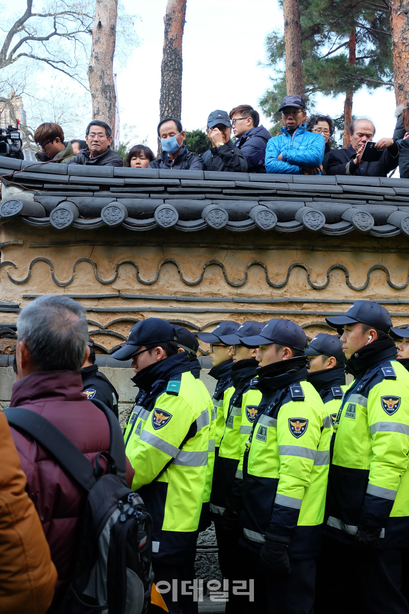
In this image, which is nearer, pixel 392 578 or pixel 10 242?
pixel 392 578

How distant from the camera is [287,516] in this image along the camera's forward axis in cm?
297

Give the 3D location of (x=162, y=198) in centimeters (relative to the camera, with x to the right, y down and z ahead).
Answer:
(-38, -98, 498)

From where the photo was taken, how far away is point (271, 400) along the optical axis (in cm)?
334

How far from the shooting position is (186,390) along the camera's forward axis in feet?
10.2

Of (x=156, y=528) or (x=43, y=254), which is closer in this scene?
(x=156, y=528)

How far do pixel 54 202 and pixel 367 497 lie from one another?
11.5 feet

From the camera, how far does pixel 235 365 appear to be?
13.9 ft

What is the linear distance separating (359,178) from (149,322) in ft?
10.1

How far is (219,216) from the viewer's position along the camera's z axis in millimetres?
4777

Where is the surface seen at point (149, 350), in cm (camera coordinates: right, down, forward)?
(-33, 26, 328)

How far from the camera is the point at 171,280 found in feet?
16.8

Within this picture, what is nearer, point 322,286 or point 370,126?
point 322,286

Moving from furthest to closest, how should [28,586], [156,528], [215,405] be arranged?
1. [215,405]
2. [156,528]
3. [28,586]

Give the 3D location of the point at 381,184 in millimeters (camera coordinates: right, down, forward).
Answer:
(1729, -1196, 5363)

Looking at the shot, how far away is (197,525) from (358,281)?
3.04 m

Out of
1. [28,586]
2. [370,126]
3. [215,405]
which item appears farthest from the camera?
[370,126]

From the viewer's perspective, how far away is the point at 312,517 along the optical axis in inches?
124

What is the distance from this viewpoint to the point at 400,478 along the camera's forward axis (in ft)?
10.2

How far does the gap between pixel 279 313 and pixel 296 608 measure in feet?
8.69

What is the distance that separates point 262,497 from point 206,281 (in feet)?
7.87

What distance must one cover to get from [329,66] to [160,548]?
1331 cm

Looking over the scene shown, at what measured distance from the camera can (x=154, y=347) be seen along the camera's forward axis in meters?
3.27
